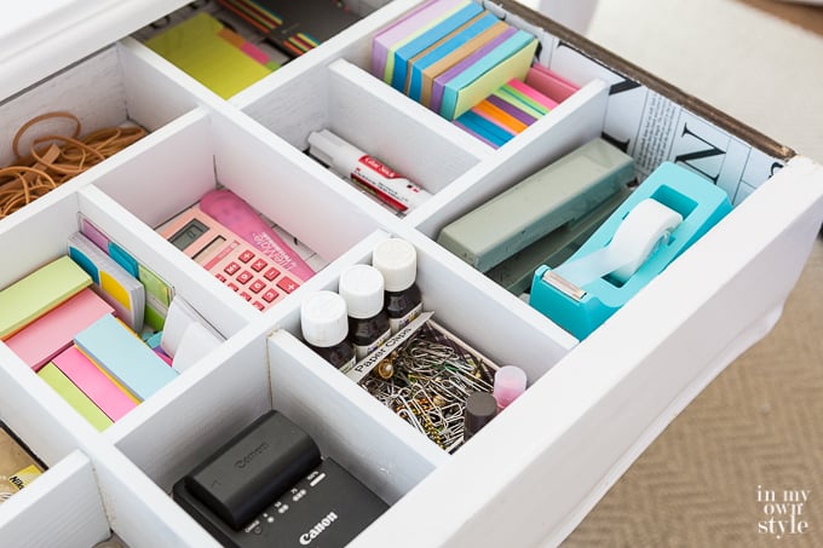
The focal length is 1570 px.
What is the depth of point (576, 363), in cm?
87.3
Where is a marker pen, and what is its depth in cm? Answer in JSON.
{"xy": [366, 172], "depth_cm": 108.0}
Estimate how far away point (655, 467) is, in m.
1.298
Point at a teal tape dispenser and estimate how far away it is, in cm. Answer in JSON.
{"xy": [628, 249], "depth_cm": 96.2}
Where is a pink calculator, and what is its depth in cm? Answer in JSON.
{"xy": [230, 258], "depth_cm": 101.7}
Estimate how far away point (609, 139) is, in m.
1.115
